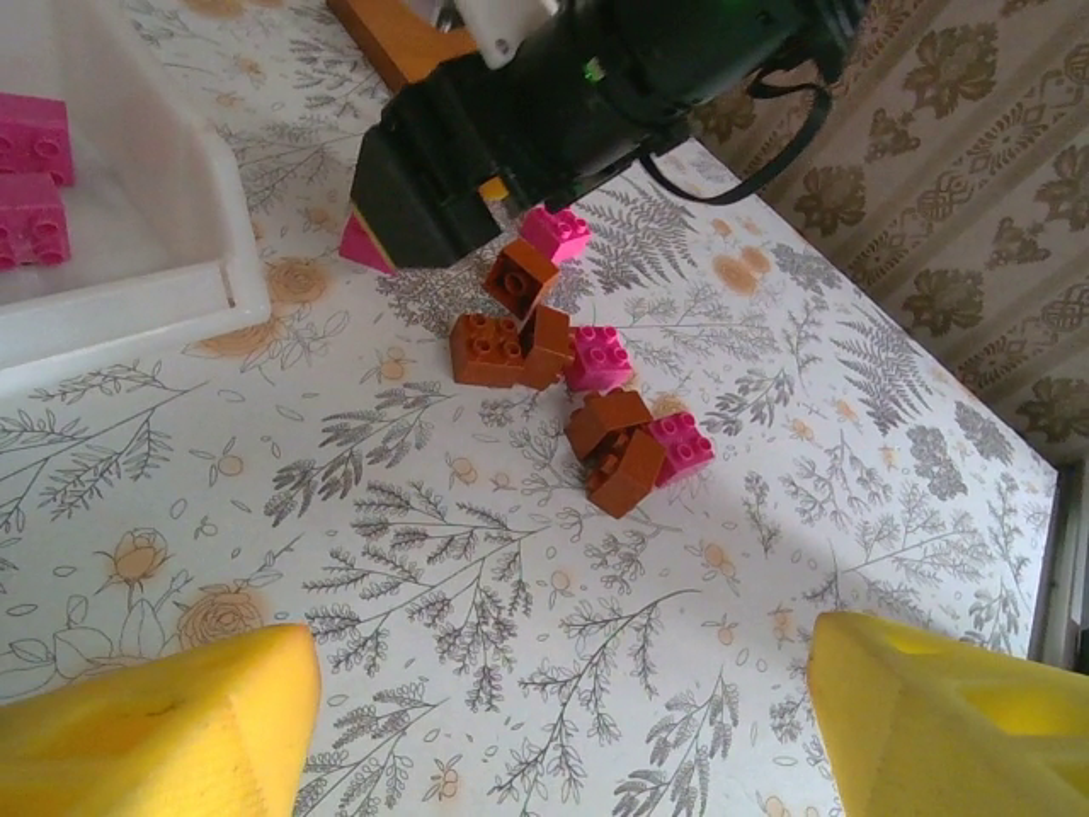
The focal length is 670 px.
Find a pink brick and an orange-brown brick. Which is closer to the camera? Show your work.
Pink brick: pixel (31, 208), depth ≈ 25.4 cm
Orange-brown brick: pixel (485, 353), depth ≈ 32.8 cm
Compare the depths: 25.4 < 32.8
Answer: pink brick
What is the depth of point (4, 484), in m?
0.229
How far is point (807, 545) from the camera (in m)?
0.382
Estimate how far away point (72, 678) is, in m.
0.208
